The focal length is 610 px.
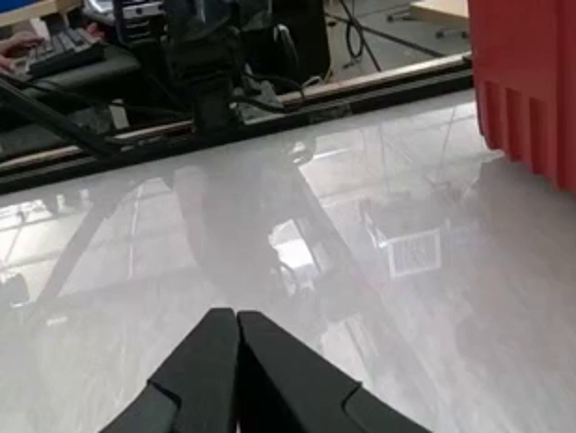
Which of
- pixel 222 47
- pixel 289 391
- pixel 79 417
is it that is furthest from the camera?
pixel 222 47

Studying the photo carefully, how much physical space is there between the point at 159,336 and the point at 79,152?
1.423 ft

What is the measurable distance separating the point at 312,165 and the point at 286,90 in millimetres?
189

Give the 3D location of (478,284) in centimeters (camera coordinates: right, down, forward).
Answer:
(11.5, 4.3, 40.1)

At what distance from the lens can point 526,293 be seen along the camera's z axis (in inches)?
15.19

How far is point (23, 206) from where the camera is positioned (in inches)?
26.40

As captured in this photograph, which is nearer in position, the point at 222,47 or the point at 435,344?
the point at 435,344

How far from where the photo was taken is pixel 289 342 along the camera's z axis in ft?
0.297

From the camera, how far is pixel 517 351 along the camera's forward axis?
1.114 ft

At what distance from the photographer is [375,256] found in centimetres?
44.9

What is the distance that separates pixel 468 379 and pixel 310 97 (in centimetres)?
51.8

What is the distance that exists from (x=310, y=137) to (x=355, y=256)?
0.285m

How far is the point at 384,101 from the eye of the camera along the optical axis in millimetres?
776

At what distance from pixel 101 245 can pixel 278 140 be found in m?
0.270

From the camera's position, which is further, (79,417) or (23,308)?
(23,308)

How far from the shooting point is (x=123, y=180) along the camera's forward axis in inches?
27.17

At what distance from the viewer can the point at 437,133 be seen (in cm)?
65.4

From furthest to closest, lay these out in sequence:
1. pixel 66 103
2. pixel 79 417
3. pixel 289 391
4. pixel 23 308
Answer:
pixel 66 103
pixel 23 308
pixel 79 417
pixel 289 391

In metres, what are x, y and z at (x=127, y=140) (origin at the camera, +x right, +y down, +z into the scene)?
(-0.207, -0.097, 0.756)

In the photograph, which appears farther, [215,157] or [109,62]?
[109,62]

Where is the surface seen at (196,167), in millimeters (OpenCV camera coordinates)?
(-106, -56, 687)

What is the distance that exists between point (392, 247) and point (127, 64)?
0.816 m

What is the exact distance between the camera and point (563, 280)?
0.393 m
